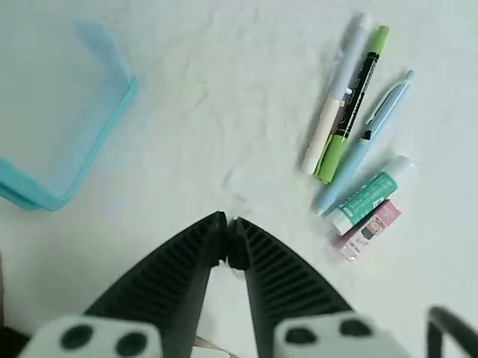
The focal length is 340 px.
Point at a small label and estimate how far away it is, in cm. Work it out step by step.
Location: (362, 201)
Endpoints: (346, 215), (391, 177)
Size in the image = √((391 - 346)² + (215 - 177)²) = 59 px
Real size ≈ 4.4 cm
Depth = focal length × real size / size in the image = 340 × 4.4 / 59 = 25.4 cm
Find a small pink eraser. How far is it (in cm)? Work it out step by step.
Location: (357, 239)
Endpoints: (343, 254), (394, 203)
Size in the image = √((394 - 343)² + (254 - 203)²) = 72 px
Real size ≈ 5.6 cm
Depth = focal length × real size / size in the image = 340 × 5.6 / 72 = 26.4 cm
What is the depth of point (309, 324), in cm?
7.8
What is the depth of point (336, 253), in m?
0.273
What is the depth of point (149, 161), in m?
0.268
